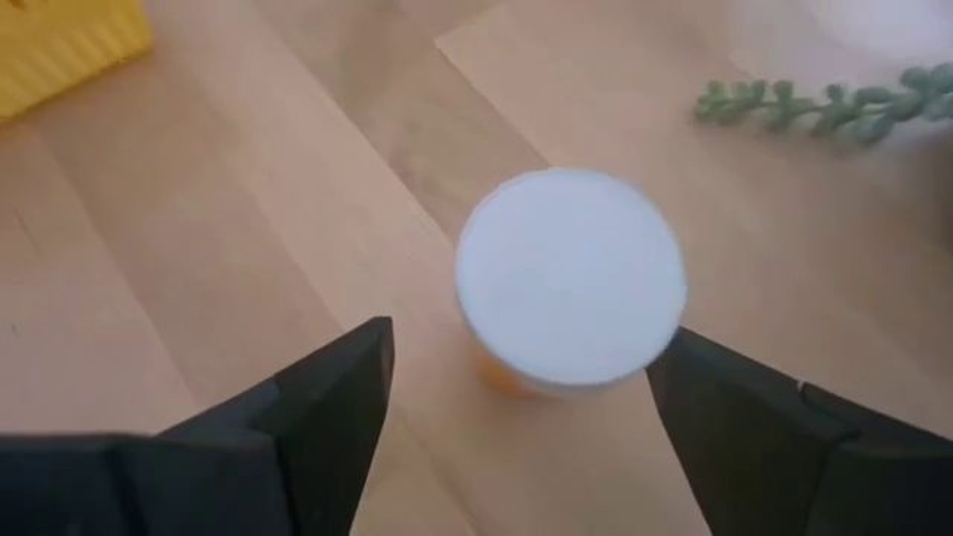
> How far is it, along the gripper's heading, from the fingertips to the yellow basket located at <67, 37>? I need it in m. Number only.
0.078
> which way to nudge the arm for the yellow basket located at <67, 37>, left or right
left
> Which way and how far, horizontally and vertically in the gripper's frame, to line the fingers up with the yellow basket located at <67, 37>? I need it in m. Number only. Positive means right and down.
[-0.147, -0.071]
